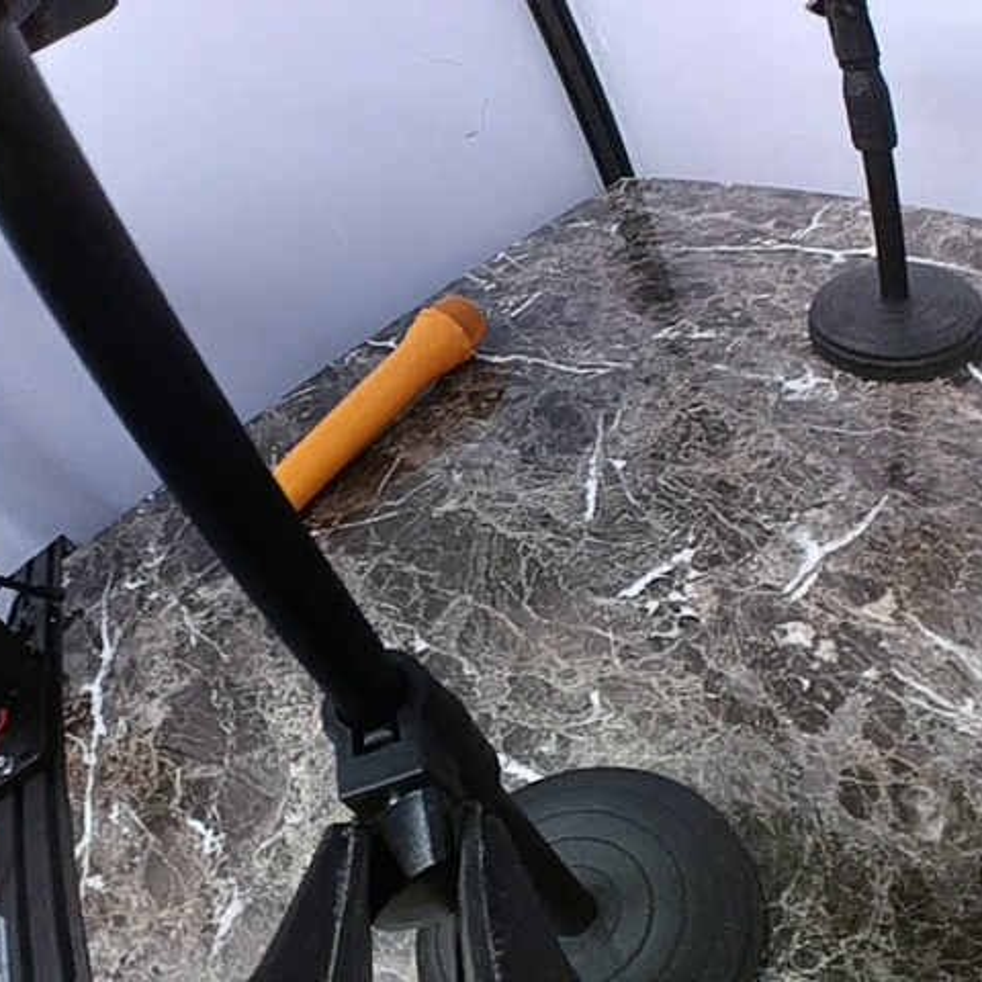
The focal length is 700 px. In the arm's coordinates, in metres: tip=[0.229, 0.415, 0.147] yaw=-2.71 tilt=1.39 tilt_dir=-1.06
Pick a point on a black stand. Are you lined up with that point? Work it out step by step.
Black stand: pixel (895, 322)
Spot straight below the gripper: below the image
Error right in the image ≈ 0.230 m
Error up in the image ≈ 0.256 m
Image right, in the arm's axes = (cos(yaw), sin(yaw)) = (cos(-2.71), sin(-2.71)) = (-0.908, -0.418)
Image up, in the arm's axes = (-sin(yaw), cos(yaw)) = (0.418, -0.908)
Move = error right * image right + error up * image up = 0.230 * (-0.908, -0.418) + 0.256 * (0.418, -0.908) = (-0.102, -0.329) m
New position = tip + move = (0.229, 0.415) + (-0.102, -0.329) = (0.127, 0.086) m
Distance to move = sqrt((-0.102)^2 + (-0.329)^2) = 0.344 m
Lined up (within 0.02 m)? 0.344 >= 0.02, so no
